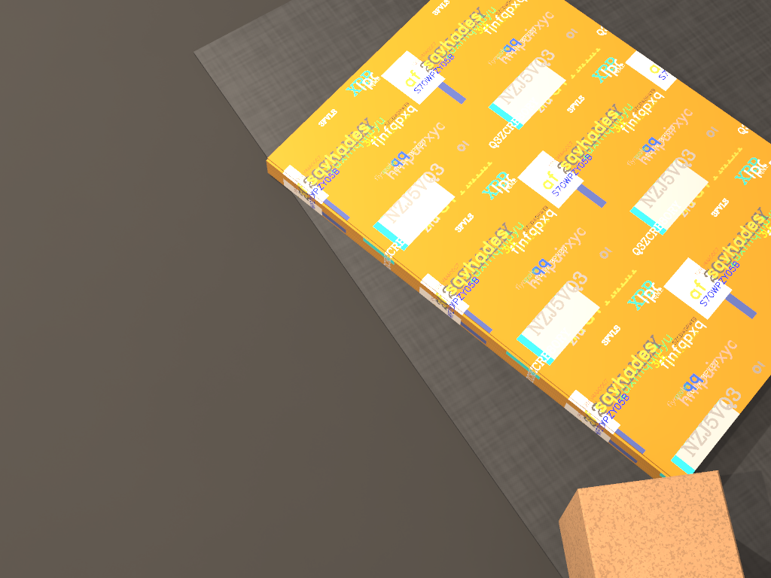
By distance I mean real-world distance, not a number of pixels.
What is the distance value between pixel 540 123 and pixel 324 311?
13.5 centimetres

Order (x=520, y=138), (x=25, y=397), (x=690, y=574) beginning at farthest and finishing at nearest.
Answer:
1. (x=520, y=138)
2. (x=25, y=397)
3. (x=690, y=574)

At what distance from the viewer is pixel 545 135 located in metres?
0.607

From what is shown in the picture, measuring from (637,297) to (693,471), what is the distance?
0.081 m

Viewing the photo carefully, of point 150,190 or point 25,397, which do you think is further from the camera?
point 150,190

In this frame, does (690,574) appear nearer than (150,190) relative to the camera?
Yes

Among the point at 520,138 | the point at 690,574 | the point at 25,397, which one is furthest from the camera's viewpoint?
the point at 520,138

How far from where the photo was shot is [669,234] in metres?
0.588

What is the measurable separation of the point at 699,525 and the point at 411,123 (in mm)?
229

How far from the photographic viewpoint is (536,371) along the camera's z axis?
56.2cm

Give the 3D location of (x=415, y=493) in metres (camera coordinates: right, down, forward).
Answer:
(0.013, 0.087, 0.554)

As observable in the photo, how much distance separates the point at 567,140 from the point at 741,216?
0.086 metres

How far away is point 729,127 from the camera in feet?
2.003

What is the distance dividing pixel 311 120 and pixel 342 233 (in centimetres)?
5.6

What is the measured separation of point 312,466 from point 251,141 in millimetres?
162

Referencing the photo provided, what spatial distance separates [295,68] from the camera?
635 mm

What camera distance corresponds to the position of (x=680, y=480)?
0.500 meters

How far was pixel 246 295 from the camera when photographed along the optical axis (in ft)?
1.931

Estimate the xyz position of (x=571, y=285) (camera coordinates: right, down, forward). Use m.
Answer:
(0.082, -0.002, 0.577)

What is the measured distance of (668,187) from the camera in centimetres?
59.7

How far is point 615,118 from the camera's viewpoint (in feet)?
2.006

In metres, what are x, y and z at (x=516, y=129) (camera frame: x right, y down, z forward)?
(0.061, -0.075, 0.608)

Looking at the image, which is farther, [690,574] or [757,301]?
[757,301]
